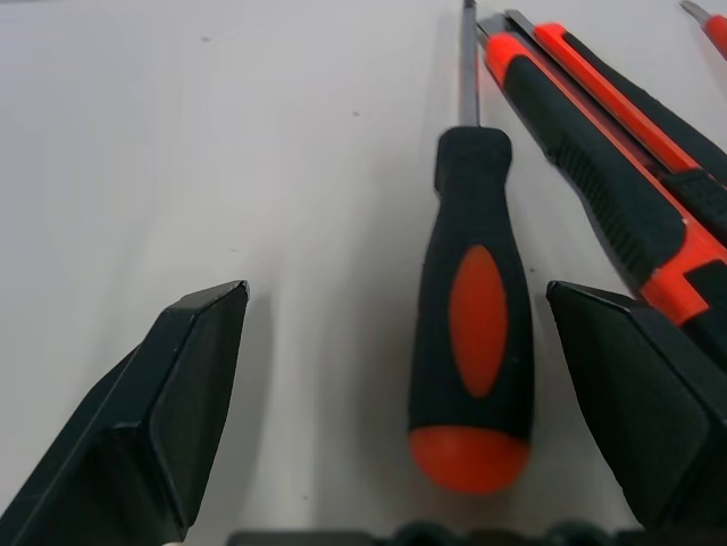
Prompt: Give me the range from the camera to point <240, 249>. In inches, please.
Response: ~4.8 inches

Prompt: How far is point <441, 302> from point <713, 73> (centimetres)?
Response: ~14.7 centimetres

